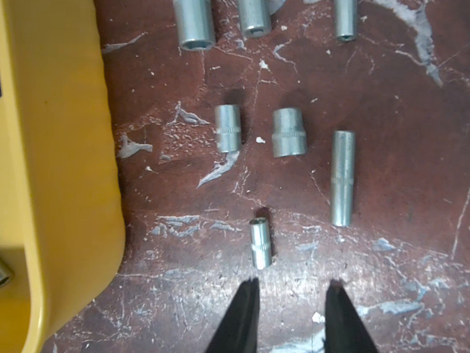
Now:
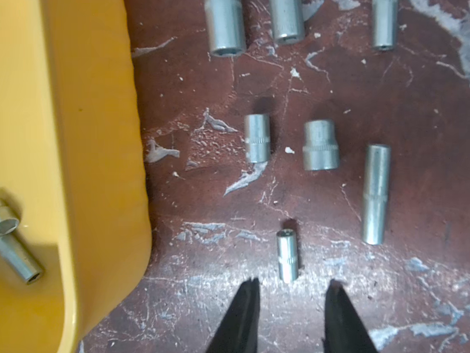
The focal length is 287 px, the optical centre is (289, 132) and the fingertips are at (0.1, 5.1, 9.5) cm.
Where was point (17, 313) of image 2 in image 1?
out of view
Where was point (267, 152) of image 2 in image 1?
[238, 142]
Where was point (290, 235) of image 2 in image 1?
[263, 223]
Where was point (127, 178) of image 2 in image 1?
[98, 173]
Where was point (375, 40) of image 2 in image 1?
[337, 31]
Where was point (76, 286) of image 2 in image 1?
[43, 287]
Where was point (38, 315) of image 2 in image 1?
[5, 320]
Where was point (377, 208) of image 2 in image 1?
[343, 190]
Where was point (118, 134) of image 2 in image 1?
[88, 128]
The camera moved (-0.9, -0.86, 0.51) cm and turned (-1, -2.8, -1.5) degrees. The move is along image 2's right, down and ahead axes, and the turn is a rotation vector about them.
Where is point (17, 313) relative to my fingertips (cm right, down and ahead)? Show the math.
In image 1: out of view, so can't triangulate
Depth by eye ≈ 18.8 cm
Right of the camera ≈ -17.9 cm
Down from the camera ≈ 11.1 cm
Offset = (right, down, depth) − fingertips = (-17.9, 11.1, 18.8) − (0.1, 5.1, 9.5) = (-18.0, 6.0, 9.3) cm
Between the fingers? no
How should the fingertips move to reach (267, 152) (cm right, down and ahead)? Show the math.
In image 1: (238, 142)
Lens distortion: small
Corrected for the turn = (238, 142) rotated by (1, 2.8, 1.5) degrees = (252, 136)
Parallax in y = 136 − 152 = -16 px
Pixels from centre = 136 − 132 = 4 px
Depth = (focal length × move down − pixels from centre × move ahead) ÷ parallax = (287 × (-0.86) − 4 × 0.51) ÷ (-16) = (-246.82 − 2.04) ÷ (-16) = -248.86 ÷ (-16) = 15.6 cm
Right of the camera = (x − centre x) × depth ÷ focal length = (267 − 289) × 15.6 ÷ 287 = -1.2 cm
Down from the camera = (y − centre y) × depth ÷ focal length = (152 − 132) × 15.6 ÷ 287 = 1.1 cm
Offset = (right, down, depth) − fingertips = (-1.2, 1.1, 15.6) − (0.1, 5.1, 9.5) = (-1.3, -4.0, 6.1) cm
Between the fingers? no
